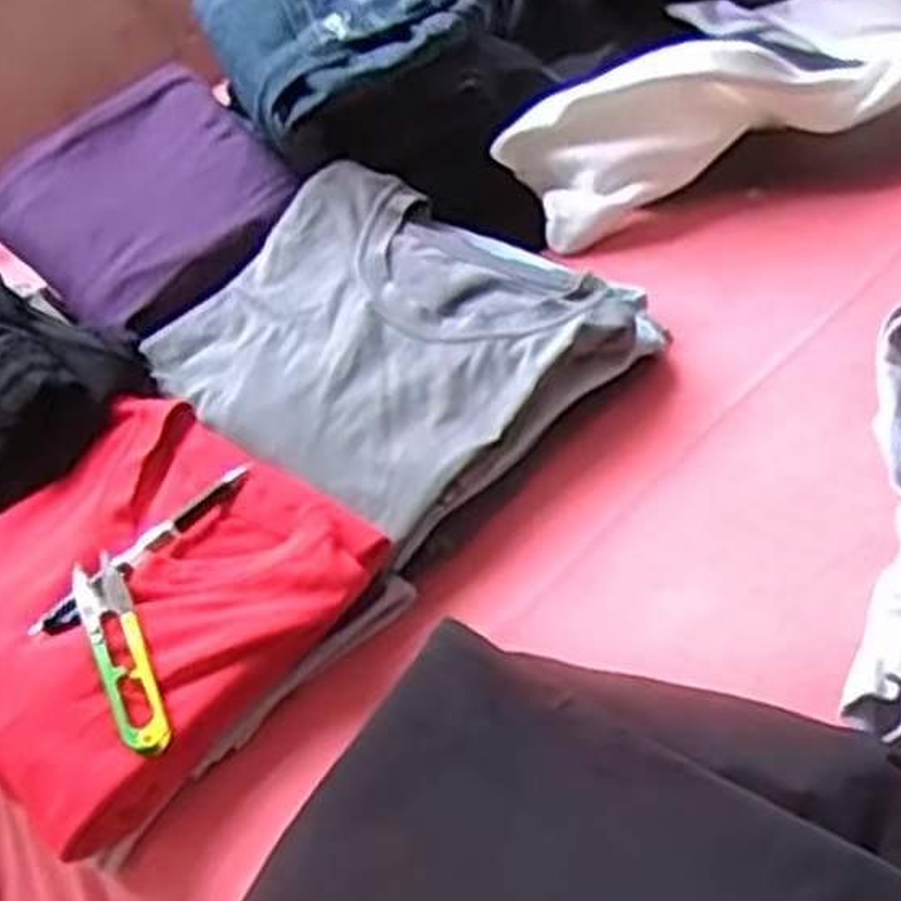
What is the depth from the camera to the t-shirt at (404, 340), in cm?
75.0
